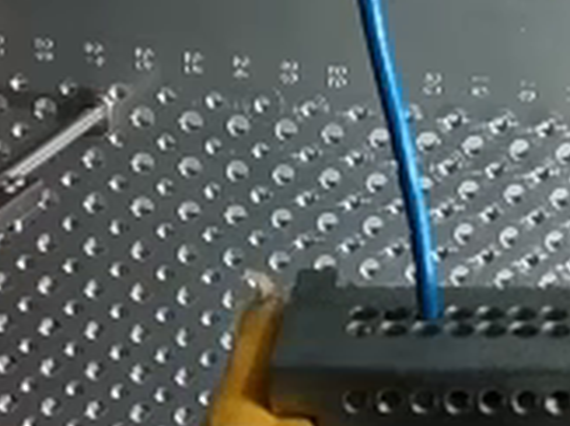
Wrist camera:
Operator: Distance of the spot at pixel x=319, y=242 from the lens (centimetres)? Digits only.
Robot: 46.4
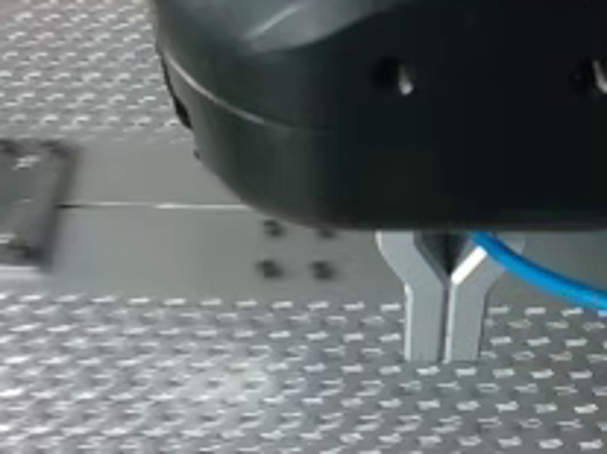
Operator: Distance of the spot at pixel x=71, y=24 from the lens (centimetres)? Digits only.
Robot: 65.9
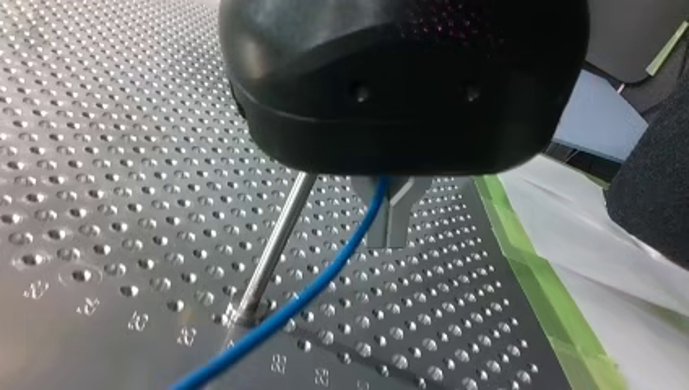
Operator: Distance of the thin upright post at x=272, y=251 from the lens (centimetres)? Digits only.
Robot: 21.1
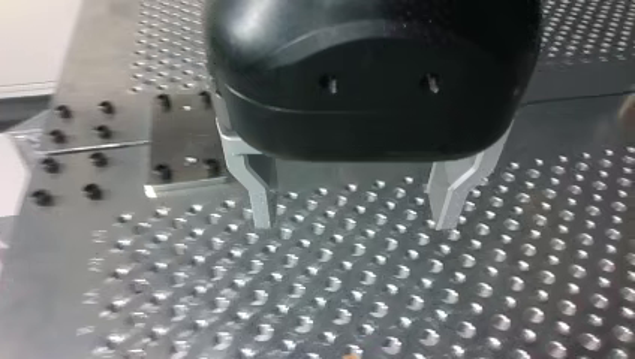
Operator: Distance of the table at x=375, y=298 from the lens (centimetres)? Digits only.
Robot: 24.2
